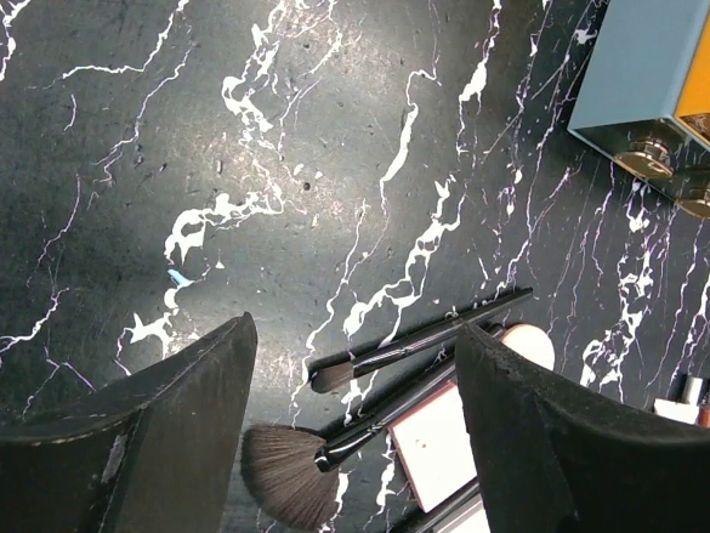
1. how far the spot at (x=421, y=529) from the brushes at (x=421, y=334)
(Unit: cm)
13.6 centimetres
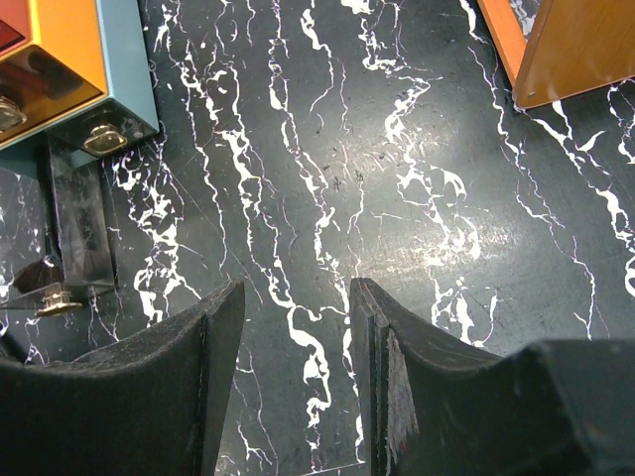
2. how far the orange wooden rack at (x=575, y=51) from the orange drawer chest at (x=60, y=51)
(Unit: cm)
38.3 centimetres
